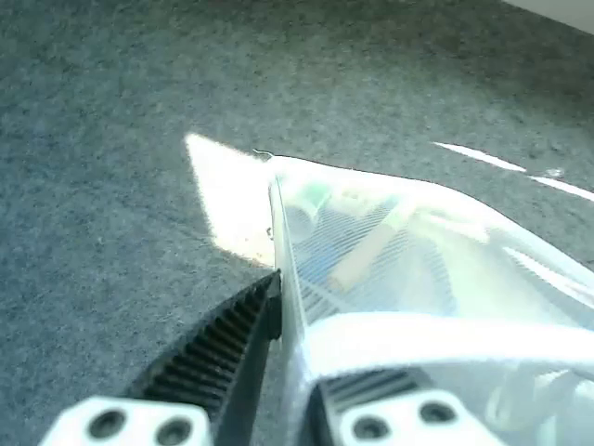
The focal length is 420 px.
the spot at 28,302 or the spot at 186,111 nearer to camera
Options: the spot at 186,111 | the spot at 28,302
the spot at 28,302
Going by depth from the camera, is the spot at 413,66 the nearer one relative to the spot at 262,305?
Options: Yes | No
No
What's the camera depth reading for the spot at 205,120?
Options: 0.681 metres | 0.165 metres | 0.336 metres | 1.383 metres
0.336 metres
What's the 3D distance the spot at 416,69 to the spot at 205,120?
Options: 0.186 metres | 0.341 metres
0.186 metres
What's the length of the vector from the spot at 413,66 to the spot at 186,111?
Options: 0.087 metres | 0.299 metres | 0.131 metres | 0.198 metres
0.198 metres
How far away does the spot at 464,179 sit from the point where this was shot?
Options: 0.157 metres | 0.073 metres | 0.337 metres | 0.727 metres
0.337 metres
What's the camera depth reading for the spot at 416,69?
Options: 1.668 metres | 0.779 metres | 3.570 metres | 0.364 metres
0.364 metres
